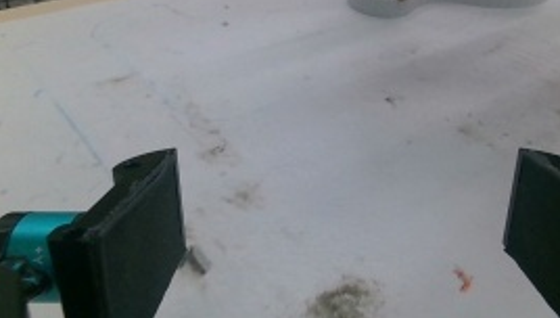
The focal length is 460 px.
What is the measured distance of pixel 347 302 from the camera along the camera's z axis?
0.590 ft

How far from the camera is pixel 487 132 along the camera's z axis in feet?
0.890

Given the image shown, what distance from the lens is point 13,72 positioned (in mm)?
308

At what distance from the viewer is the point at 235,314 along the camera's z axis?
175 mm

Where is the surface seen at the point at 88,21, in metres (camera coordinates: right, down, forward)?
(-0.150, -0.108, 0.369)

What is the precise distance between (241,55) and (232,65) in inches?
0.68

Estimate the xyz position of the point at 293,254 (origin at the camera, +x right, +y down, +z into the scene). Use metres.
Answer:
(0.006, 0.042, 0.198)

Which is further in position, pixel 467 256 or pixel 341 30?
pixel 341 30

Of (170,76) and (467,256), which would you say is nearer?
(467,256)

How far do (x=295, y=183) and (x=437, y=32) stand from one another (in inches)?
8.91

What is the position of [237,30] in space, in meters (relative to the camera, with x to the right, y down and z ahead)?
(-0.034, -0.103, 0.368)

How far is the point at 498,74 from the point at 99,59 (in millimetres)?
287

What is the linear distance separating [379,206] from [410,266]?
3.7cm

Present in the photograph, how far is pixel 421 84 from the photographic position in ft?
1.023

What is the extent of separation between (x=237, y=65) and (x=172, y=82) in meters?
0.047

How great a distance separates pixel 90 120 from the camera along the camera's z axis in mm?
269

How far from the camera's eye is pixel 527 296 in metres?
0.183

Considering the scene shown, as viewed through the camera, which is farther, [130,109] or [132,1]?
[132,1]

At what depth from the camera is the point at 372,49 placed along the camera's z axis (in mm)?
352

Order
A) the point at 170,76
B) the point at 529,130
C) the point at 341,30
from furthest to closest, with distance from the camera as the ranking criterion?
the point at 341,30
the point at 170,76
the point at 529,130

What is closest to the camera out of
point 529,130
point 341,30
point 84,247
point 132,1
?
point 84,247

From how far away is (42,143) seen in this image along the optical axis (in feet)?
0.827

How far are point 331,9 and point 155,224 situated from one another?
36.0 centimetres
